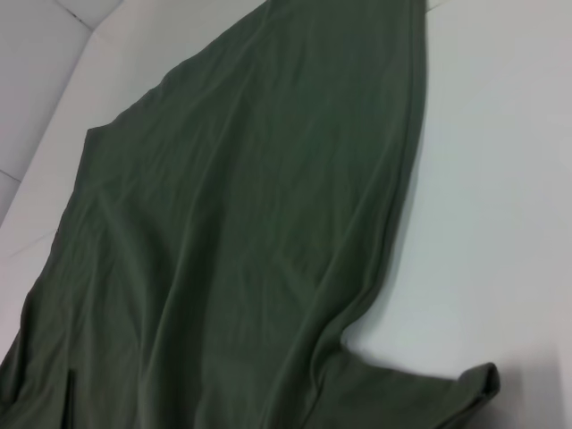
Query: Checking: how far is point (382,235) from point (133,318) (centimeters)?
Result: about 23.8 cm
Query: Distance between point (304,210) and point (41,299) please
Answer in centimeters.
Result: about 38.6 cm
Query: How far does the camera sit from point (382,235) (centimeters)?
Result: about 30.1 cm
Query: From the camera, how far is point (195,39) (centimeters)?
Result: about 70.4 cm
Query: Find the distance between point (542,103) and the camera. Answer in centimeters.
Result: about 27.9 cm
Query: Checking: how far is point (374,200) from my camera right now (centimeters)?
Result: about 31.7 cm
